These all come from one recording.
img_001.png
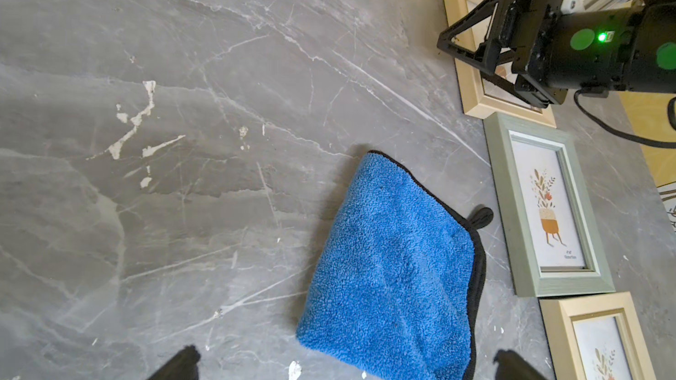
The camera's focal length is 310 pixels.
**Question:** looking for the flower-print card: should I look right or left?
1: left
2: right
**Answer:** 2: right

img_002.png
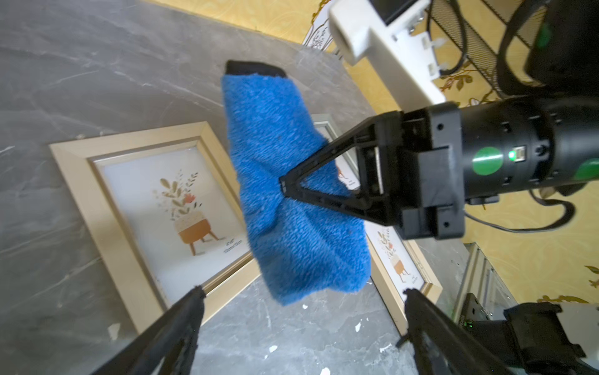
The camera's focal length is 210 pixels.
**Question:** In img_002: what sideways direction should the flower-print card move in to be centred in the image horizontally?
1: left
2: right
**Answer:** 2: right

